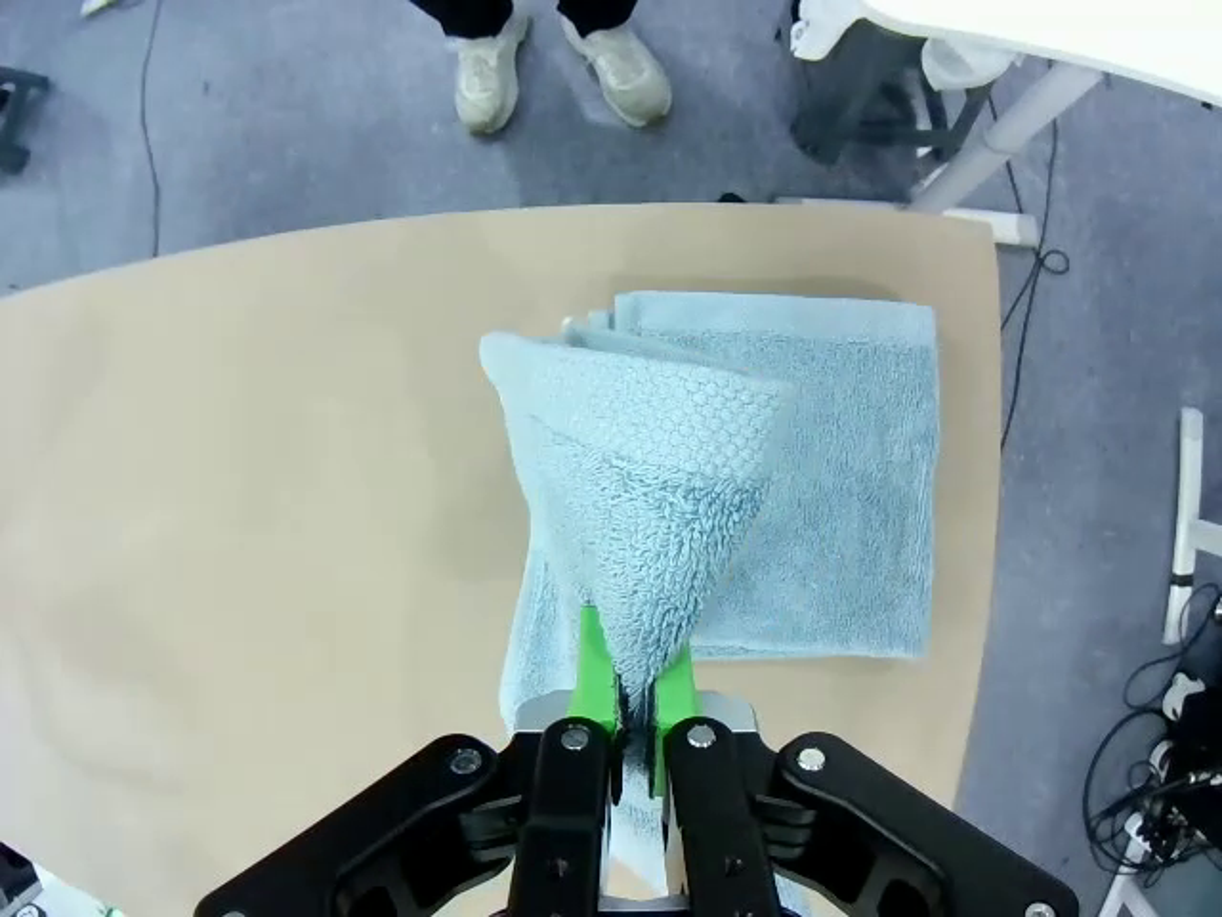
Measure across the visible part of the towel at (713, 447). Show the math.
True size: about 18.1 cm
Edge pixels: (705, 295), (725, 655)
Size in pixels = sqrt((725 - 705)^2 + (655 - 295)^2) = 361 px
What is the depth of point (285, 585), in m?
0.395
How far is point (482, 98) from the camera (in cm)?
115.4
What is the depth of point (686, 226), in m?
0.349
